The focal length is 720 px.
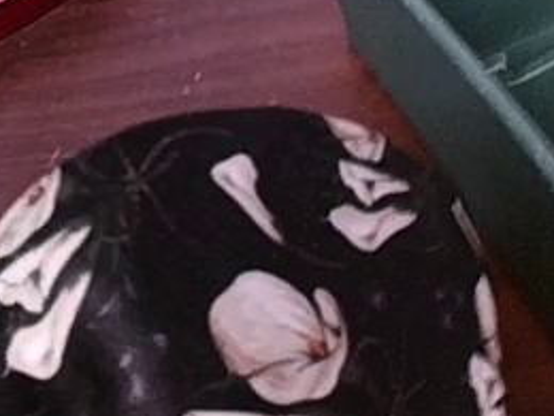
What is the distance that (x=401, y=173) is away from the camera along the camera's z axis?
98 millimetres

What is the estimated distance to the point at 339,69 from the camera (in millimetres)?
294

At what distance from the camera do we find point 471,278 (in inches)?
3.77

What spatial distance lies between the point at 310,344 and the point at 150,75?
0.813 feet

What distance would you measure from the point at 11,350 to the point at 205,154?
34 mm

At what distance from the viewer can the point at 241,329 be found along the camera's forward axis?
0.257 feet

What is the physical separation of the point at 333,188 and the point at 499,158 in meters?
0.11

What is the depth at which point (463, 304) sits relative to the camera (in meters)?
0.09

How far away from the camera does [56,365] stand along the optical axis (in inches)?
3.20

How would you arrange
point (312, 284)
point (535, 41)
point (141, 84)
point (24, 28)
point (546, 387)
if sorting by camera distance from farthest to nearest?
point (24, 28) → point (141, 84) → point (535, 41) → point (546, 387) → point (312, 284)

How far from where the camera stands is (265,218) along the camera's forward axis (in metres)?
0.09

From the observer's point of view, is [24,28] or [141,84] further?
[24,28]

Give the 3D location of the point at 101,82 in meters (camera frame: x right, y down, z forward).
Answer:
(-0.078, -0.056, 0.313)

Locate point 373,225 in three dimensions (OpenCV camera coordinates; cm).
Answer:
(1.2, 0.2, 9.2)

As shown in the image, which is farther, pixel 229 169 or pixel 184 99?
pixel 184 99

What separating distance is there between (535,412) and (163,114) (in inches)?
7.31

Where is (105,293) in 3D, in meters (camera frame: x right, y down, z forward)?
(-0.019, 0.010, 0.078)

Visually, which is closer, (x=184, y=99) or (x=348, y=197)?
(x=348, y=197)

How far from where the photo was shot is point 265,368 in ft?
0.25

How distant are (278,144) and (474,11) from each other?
0.628ft

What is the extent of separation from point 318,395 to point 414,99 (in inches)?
7.12

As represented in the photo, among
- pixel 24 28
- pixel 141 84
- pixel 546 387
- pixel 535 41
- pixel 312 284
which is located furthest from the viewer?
pixel 24 28

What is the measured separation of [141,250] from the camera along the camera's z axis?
0.08m
